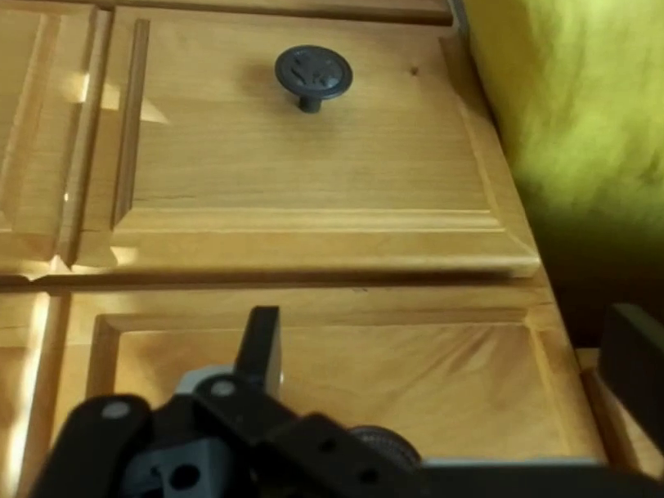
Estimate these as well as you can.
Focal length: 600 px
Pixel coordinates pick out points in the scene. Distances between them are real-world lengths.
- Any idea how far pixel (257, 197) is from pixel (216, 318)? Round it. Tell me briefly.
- Best guess: 5 cm.
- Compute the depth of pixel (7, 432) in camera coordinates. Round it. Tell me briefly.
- Pixel (7, 432) sits about 17 cm away.
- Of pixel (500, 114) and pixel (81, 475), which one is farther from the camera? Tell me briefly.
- Pixel (500, 114), I'd say.
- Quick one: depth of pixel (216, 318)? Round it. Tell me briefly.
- It's about 20 cm away.
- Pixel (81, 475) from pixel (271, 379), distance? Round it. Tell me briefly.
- Somewhere around 5 cm.
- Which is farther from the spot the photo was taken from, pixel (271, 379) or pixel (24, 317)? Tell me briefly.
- Pixel (24, 317) is further away.
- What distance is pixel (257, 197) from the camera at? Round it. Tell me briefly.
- 22 cm or so.
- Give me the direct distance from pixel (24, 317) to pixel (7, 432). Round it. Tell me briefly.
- I get 4 cm.
